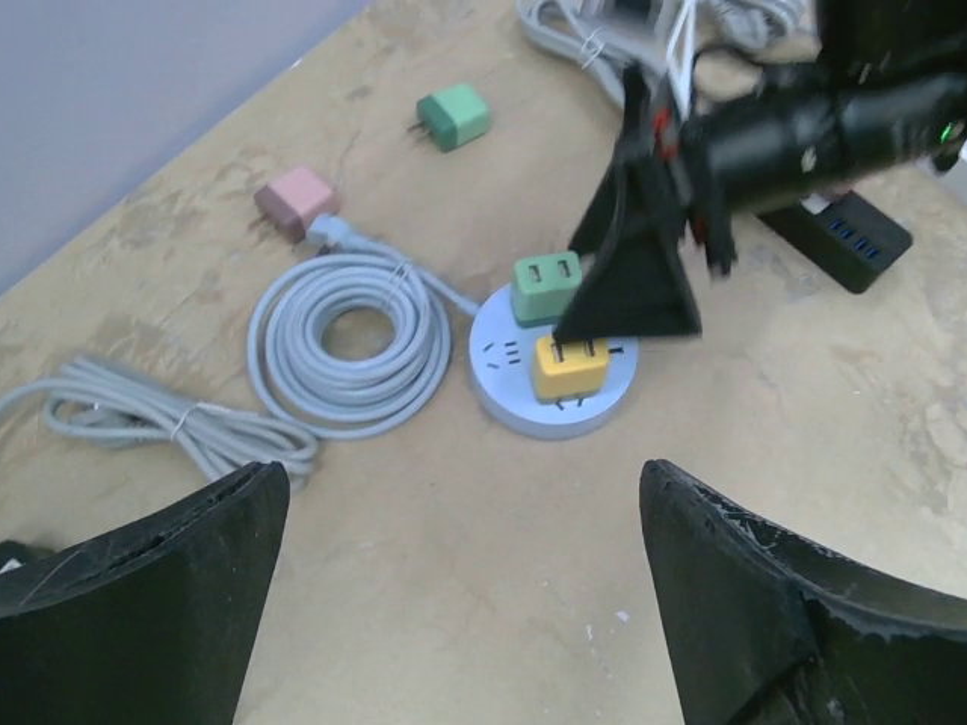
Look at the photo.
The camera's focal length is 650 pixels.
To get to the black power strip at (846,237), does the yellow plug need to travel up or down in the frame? Up
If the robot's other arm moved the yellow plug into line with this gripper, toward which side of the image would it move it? Left
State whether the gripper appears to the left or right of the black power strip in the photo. Left
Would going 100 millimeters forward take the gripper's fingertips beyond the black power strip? No
